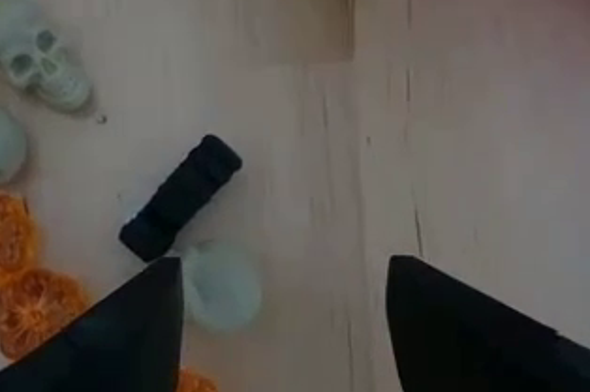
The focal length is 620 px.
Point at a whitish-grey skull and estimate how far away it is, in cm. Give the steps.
Pixel: (15, 36)
Edges: (5, 75), (58, 34)
Span in pixels = √((58 − 5)² + (75 − 34)²) = 67 px
Actual span ≈ 1.7 cm
Depth = focal length × actual span ÷ span in pixels = 620 × 1.7 ÷ 67 = 15.7 cm
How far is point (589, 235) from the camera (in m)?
0.16
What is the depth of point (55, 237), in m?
0.16
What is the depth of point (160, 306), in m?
0.09
